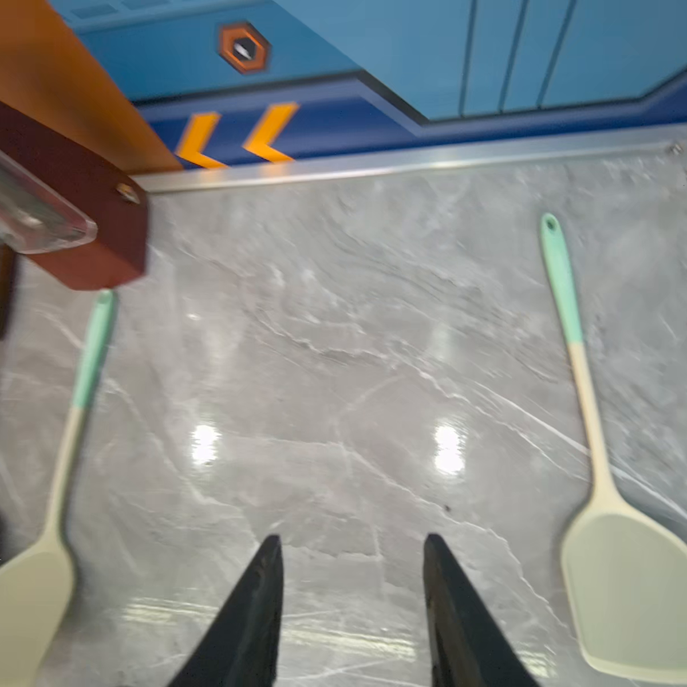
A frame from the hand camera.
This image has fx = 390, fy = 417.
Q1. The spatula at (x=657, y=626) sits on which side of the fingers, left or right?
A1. right

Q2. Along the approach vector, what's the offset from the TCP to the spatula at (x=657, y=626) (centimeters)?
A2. 8.0

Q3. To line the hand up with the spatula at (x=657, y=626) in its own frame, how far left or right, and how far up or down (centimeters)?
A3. right: 19.0, then down: 17.3

